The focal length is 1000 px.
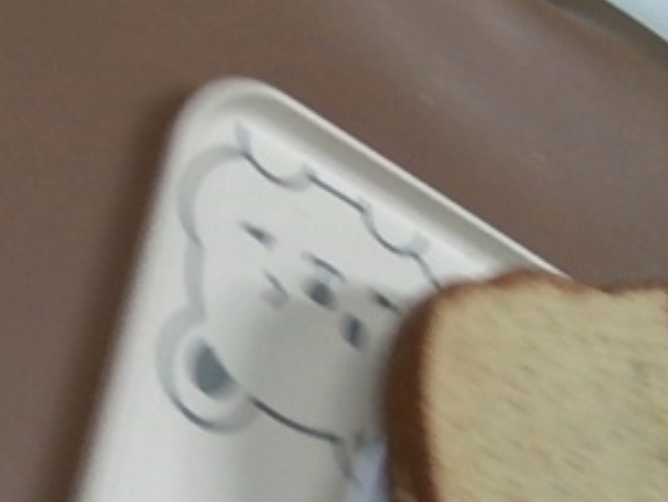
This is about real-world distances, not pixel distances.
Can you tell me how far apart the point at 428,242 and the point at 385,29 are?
0.09m

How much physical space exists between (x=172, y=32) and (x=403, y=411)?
0.14m

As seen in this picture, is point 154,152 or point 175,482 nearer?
point 175,482

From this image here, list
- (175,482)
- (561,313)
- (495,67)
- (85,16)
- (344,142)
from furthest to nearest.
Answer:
(495,67) → (344,142) → (561,313) → (85,16) → (175,482)

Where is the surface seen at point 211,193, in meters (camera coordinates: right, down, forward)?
(-0.039, -0.018, 0.310)

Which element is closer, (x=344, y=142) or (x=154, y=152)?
(x=154, y=152)

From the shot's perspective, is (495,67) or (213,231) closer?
(213,231)

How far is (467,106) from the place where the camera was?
1.361ft

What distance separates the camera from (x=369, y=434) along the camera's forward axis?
33.0 centimetres

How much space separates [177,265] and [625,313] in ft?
0.48

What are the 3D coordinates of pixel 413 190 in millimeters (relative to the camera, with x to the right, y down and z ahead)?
(27, -21, 365)

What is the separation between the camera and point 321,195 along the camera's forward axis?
0.34 meters

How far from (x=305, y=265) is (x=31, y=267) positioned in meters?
0.10

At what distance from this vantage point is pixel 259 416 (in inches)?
11.83

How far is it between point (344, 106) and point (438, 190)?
0.170ft

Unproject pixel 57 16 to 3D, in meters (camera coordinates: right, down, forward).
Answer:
(-0.083, -0.070, 0.290)

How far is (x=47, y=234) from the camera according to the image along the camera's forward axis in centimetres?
26.9

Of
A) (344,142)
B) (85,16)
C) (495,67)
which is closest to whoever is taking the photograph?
(85,16)

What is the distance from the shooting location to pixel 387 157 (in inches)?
14.73

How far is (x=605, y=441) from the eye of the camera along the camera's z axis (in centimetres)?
31.6

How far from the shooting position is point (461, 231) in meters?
0.38

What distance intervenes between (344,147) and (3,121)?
12.2cm

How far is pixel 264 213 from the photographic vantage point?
0.32m
